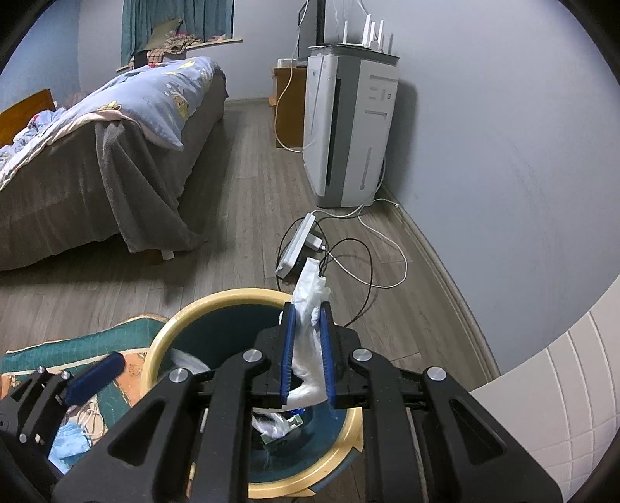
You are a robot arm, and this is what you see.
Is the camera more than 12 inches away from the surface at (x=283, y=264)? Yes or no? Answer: yes
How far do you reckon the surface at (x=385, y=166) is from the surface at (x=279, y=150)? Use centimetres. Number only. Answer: 68.8
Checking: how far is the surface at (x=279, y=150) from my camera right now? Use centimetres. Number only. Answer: 130.4
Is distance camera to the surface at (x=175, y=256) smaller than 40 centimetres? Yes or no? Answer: no
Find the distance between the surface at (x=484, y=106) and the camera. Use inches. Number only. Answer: 13.7
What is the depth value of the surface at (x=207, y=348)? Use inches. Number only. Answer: 12.2
